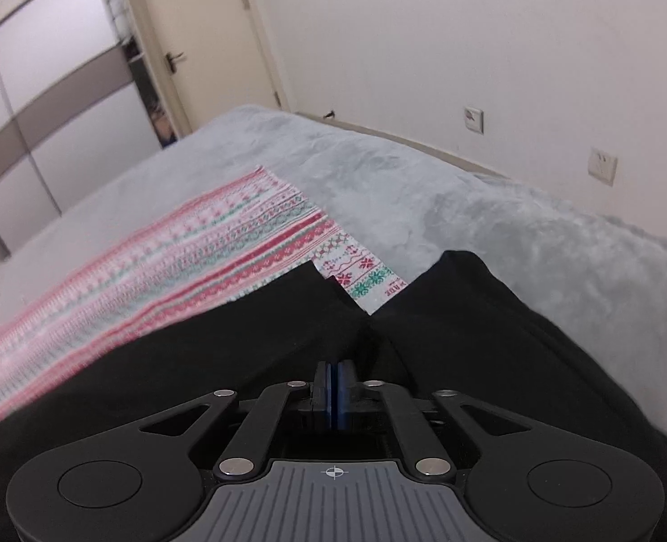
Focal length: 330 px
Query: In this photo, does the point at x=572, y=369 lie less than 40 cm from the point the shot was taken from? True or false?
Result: True
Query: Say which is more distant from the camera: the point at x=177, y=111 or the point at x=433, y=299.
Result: The point at x=177, y=111
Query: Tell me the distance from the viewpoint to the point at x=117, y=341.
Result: Around 36.4 cm
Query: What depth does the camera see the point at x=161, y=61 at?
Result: Around 172.7 cm
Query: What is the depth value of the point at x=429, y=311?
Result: Around 24.2 cm
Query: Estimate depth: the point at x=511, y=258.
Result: Around 27.6 cm
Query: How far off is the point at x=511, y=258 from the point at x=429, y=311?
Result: Around 10.7 cm
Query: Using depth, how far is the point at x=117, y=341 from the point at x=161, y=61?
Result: Around 223.7 cm
